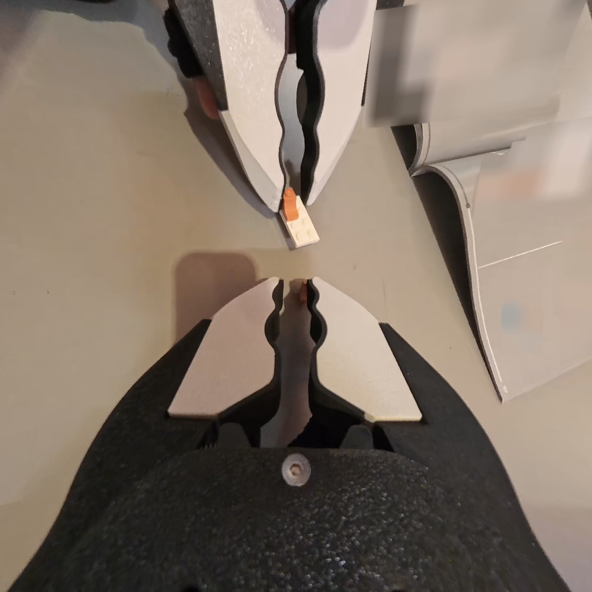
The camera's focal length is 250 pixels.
Q: Camera distance of point (149, 168)?
(1) 31cm
(2) 16cm
A: (2) 16cm
Q: please estimate depth for the plate at (303, 231)
(1) 7cm
(2) 68cm
(3) 15cm
(4) 32cm
A: (3) 15cm
Q: Estimate depth: point (550, 446).
(1) 18cm
(2) 9cm
(3) 63cm
(4) 33cm
A: (1) 18cm
Q: Next, the distance between the plate at (303, 231) and point (80, 242).
(1) 8cm
(2) 13cm
A: (2) 13cm
Q: Give me the direct distance from point (361, 271) to point (550, 446).
(1) 116cm
(2) 34cm
(3) 18cm
(4) 63cm
A: (3) 18cm
